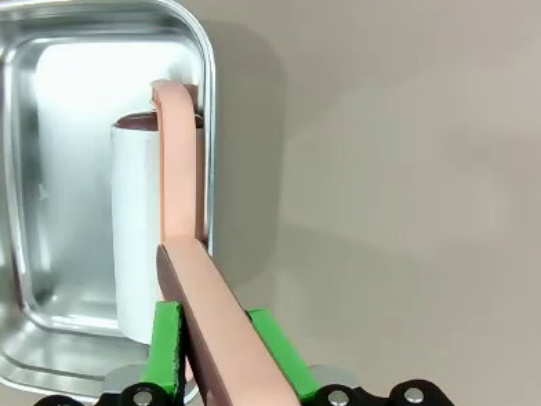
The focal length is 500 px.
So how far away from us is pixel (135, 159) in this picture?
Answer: 0.198 m
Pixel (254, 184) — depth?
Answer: 0.249 m
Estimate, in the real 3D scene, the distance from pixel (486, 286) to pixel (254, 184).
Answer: 0.141 m
